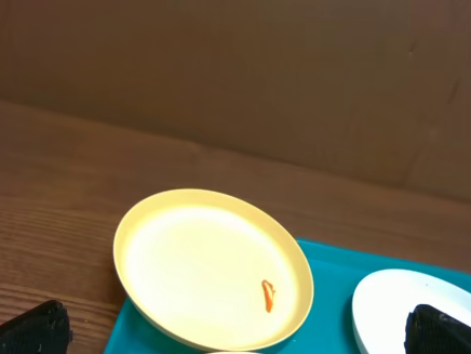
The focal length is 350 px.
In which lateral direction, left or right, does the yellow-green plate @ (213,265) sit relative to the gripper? Left
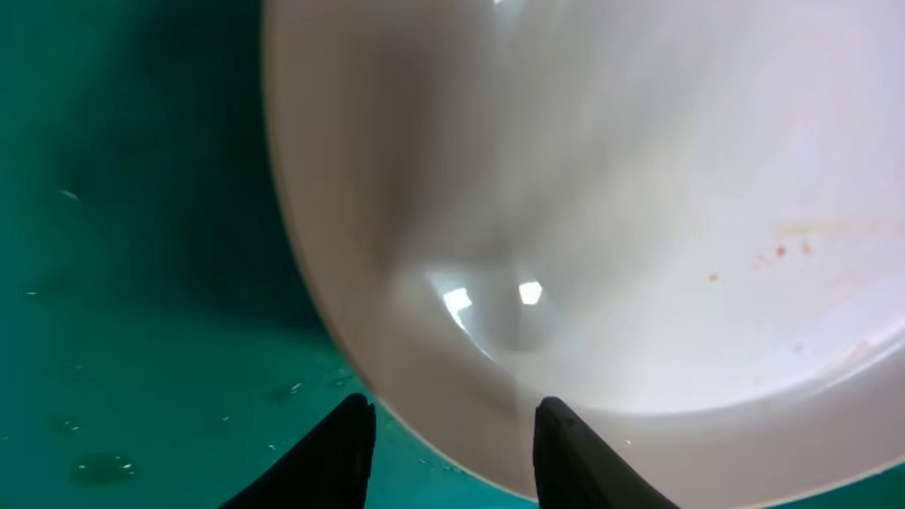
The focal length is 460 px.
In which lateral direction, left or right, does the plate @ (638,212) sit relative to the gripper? Right
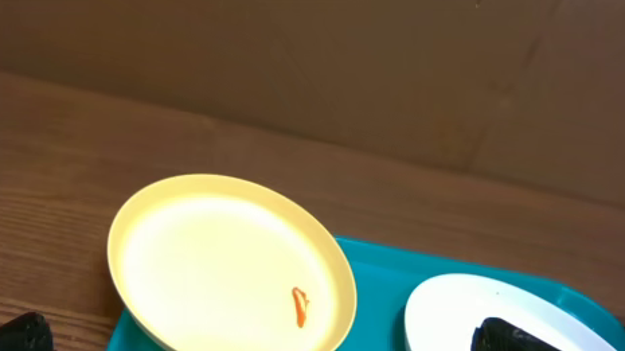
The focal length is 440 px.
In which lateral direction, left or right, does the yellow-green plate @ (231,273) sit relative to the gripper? Left
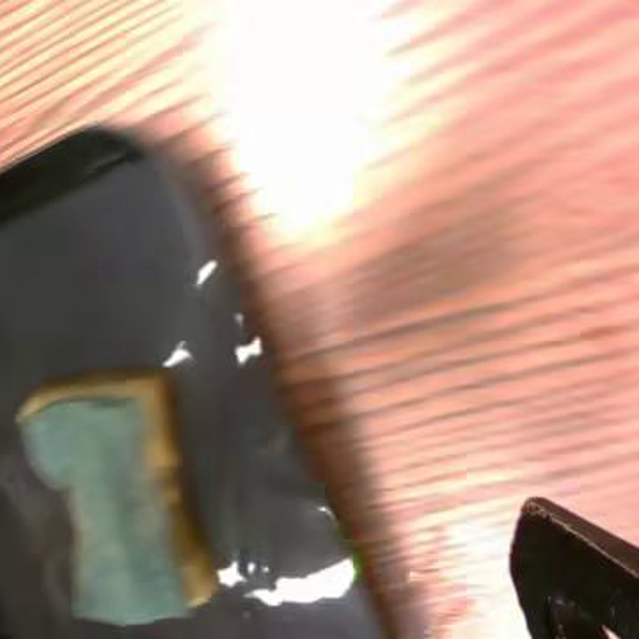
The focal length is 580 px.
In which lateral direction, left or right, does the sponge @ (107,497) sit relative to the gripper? Left
